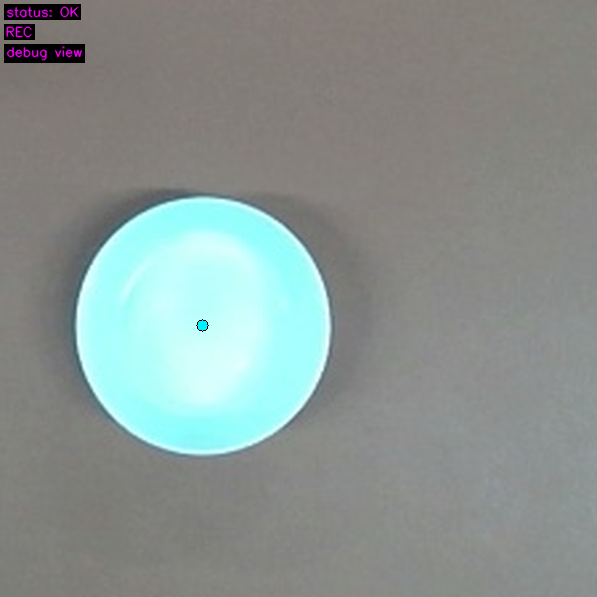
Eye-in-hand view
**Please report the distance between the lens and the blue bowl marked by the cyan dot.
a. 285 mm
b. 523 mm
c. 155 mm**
b

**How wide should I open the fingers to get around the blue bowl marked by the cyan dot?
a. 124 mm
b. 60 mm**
a

